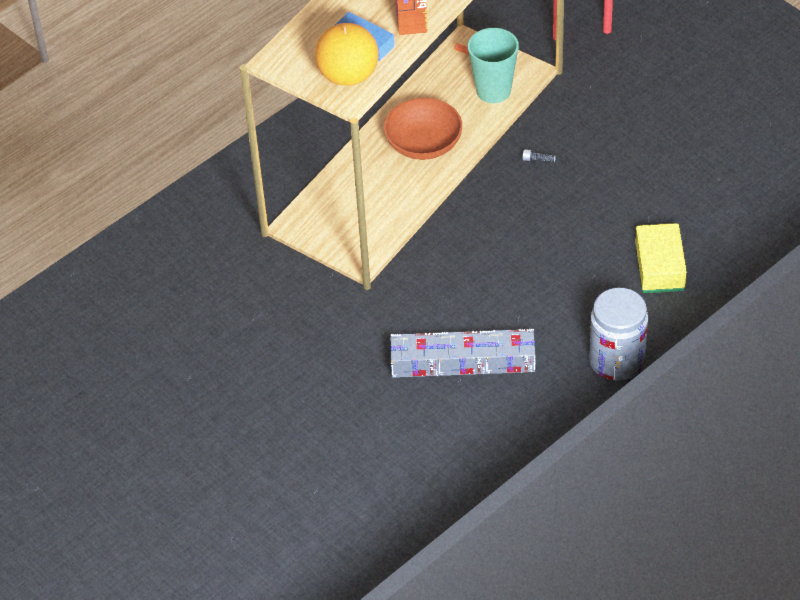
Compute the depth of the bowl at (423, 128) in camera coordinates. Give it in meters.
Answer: 3.28
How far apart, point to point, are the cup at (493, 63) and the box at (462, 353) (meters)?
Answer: 0.47
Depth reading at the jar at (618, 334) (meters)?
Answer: 2.92
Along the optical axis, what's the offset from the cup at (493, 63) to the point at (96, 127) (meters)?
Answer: 1.39
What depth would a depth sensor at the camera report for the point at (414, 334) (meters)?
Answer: 3.01
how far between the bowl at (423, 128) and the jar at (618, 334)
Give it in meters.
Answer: 0.52
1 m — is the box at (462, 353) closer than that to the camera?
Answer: no
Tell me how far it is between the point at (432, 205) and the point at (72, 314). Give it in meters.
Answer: 0.52
